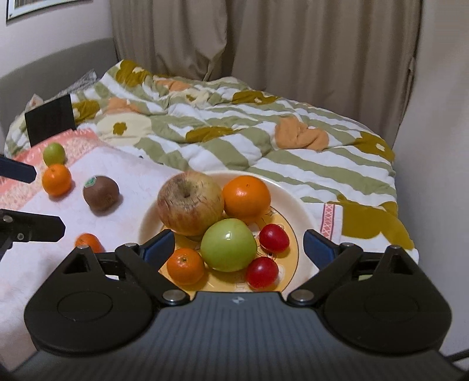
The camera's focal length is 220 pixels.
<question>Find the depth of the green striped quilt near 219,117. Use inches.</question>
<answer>35.8 in</answer>
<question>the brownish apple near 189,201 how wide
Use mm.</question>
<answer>68 mm</answer>
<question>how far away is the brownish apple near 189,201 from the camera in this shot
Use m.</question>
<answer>0.209 m</answer>
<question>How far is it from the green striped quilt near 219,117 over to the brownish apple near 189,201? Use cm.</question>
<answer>75.9 cm</answer>
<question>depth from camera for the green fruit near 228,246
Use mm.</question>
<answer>187 mm</answer>
